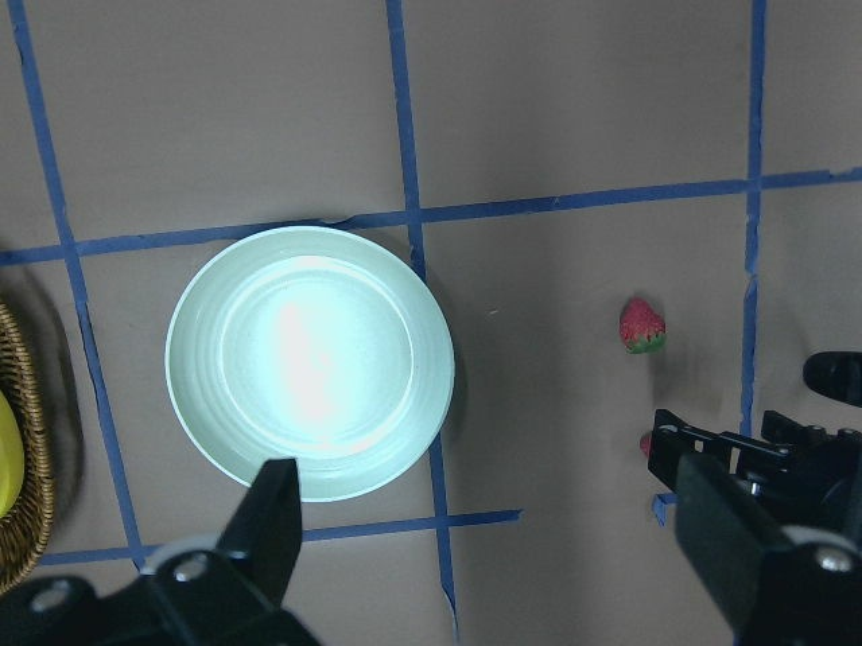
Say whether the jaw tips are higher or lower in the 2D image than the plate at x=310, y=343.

Lower

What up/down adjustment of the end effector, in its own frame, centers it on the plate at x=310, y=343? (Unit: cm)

3.8 cm down

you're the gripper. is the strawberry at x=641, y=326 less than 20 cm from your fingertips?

Nope

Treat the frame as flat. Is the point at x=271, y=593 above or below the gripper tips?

Below

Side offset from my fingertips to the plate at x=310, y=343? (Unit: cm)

11.2 cm to the left

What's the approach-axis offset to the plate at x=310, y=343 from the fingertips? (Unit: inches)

11.3 in

